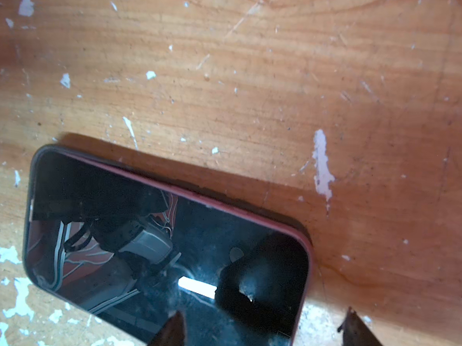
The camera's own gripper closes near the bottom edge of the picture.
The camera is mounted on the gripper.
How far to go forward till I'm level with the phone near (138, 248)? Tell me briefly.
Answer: The phone: 40 millimeters.
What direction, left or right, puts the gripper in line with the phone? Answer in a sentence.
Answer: It's left for the phone.
